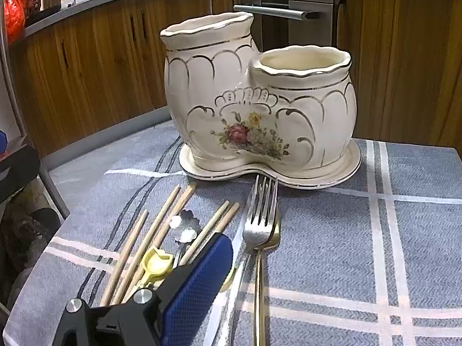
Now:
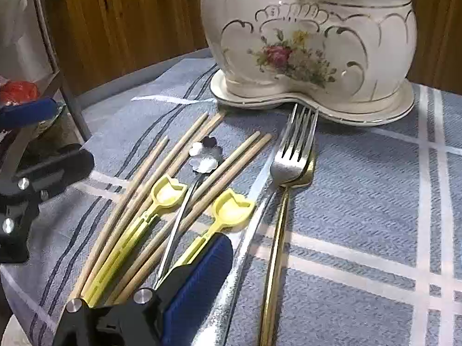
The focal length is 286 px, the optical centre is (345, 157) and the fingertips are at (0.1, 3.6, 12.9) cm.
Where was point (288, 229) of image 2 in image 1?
[265, 285]
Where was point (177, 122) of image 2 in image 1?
[153, 195]
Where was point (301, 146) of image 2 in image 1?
[266, 212]
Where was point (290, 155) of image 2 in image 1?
[258, 221]
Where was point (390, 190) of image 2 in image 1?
[346, 242]
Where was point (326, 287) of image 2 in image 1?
[304, 328]
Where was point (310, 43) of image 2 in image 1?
[264, 123]
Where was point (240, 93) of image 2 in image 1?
[207, 167]
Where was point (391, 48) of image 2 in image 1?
[334, 120]
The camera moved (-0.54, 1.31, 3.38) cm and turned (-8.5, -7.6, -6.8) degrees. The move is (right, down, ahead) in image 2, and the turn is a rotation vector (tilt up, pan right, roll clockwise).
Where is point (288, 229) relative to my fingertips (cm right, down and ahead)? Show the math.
Match in image 1: (265, 285)
Lens distortion: too large to triangulate
Estimated depth ≈ 16.6 cm
Right of the camera ≈ -3.5 cm
Down from the camera ≈ 4.3 cm
Offset = (right, down, depth) - fingertips = (-3.5, 4.3, 16.6) - (0.1, 3.6, 12.9) = (-3.6, 0.7, 3.7) cm
Would closing now pinch that exact spot? no
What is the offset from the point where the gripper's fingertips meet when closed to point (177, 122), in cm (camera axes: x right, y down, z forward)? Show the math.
Match in image 1: (153, 195)
Lens distortion: too large to triangulate
Estimated depth ≈ 23.3 cm
Right of the camera ≈ -15.8 cm
Down from the camera ≈ -3.3 cm
Offset = (right, down, depth) - fingertips = (-15.8, -3.3, 23.3) - (0.1, 3.6, 12.9) = (-15.9, -6.9, 10.4) cm
Would closing now pinch that exact spot? no
